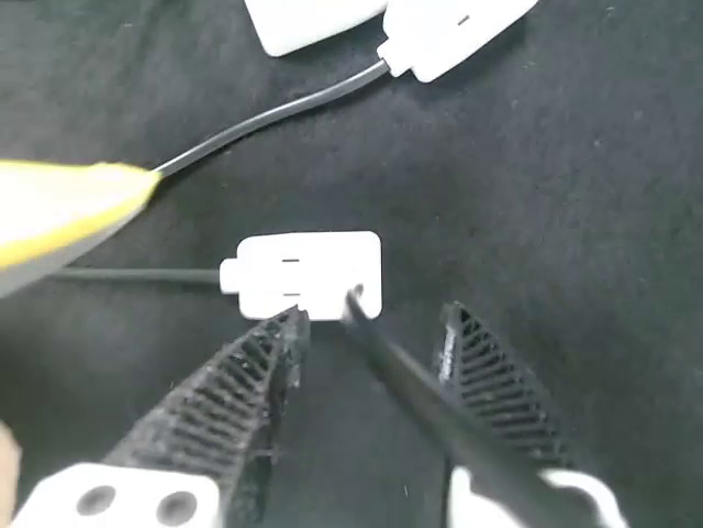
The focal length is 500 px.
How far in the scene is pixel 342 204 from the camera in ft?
0.605

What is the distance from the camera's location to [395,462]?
7.61 inches

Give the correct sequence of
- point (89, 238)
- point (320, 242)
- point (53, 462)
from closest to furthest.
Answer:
point (89, 238) → point (320, 242) → point (53, 462)

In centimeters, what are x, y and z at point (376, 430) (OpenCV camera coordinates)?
(1.2, 6.7, 19.2)

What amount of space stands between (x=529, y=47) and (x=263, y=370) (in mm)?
152

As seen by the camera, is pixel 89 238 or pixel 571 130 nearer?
pixel 89 238

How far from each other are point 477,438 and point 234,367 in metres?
0.050

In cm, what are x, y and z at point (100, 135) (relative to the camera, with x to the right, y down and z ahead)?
(-8.8, -4.3, 18.1)

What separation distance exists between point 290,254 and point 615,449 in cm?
14.8

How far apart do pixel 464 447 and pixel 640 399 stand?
147 mm

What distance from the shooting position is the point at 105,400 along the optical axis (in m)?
0.188

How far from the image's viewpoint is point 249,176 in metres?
0.183

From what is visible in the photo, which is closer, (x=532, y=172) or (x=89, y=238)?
(x=89, y=238)

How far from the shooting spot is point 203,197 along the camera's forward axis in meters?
0.183

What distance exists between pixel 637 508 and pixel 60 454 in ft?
0.737

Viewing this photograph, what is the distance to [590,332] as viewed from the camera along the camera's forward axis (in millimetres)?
191

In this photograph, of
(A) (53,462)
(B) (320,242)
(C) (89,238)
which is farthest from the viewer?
(A) (53,462)

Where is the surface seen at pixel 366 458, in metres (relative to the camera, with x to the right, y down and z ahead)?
(0.008, 0.078, 0.193)

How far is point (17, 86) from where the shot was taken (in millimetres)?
179

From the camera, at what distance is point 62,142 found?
0.180 m

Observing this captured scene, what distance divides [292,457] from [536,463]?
130 millimetres

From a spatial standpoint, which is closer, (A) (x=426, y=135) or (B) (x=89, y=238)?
(B) (x=89, y=238)

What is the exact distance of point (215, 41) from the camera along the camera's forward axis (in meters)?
0.179
